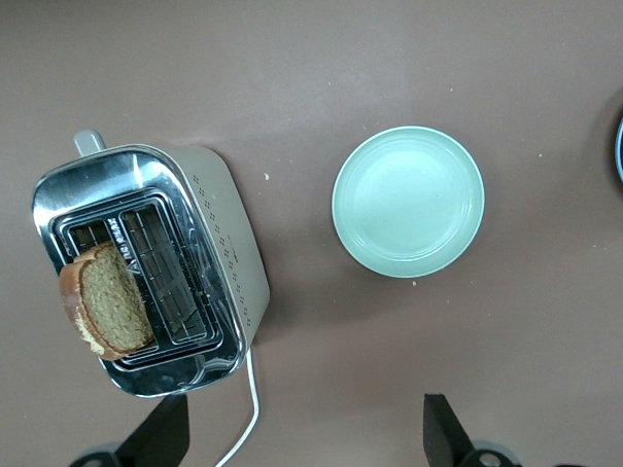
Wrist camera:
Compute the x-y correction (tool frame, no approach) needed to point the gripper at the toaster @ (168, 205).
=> Getting the TCP in line with the toaster takes 0.140 m left and 0.087 m up.
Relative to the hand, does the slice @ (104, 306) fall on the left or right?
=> To bring the tool in line with the slice @ (104, 306), nudge it left.
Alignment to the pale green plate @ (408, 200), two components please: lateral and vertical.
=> To point right at the pale green plate, I need to shift 0.111 m right and 0.098 m up.
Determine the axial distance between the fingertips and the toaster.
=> The axial distance from the jaws to the toaster is 0.206 m.
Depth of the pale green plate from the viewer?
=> The range from the camera to the pale green plate is 0.537 m.
